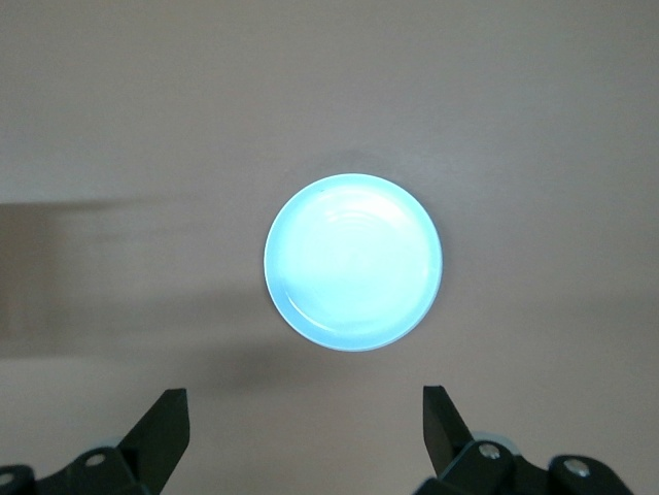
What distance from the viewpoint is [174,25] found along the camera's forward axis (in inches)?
16.51

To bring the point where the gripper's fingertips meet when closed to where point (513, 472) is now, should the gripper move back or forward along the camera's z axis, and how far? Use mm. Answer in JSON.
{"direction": "back", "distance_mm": 67}

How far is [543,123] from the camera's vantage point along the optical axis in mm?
415

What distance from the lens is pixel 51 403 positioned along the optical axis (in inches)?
17.45

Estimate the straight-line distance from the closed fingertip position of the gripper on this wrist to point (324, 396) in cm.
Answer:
29.2

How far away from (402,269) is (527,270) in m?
0.14

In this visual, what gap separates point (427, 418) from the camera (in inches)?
5.57

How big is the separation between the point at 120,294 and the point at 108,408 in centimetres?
13.0

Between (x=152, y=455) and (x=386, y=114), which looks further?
(x=386, y=114)

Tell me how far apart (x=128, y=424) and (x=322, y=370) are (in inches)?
8.96

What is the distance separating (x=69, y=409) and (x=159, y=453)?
0.42m

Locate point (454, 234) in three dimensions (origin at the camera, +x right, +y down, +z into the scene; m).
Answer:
(0.131, -0.016, 0.425)

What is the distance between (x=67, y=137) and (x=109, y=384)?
27.4cm

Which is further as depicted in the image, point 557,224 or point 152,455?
point 557,224

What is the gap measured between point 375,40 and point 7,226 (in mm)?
447

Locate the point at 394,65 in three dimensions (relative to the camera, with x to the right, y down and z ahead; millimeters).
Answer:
(66, -192, 416)

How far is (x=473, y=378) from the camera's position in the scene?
43.1 cm

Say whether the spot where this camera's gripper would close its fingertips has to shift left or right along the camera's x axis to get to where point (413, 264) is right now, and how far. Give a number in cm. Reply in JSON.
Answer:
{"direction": "right", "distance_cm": 9.6}

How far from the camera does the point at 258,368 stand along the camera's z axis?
17.20 inches

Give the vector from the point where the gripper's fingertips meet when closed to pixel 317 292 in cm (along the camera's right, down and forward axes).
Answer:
(-0.4, -1.4, 26.3)

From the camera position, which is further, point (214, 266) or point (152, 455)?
point (214, 266)

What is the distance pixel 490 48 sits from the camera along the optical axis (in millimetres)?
412

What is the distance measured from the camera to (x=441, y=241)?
426 millimetres

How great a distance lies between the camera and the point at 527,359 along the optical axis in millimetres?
428

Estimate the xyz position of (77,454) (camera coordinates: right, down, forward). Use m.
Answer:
(-0.286, 0.231, 0.445)
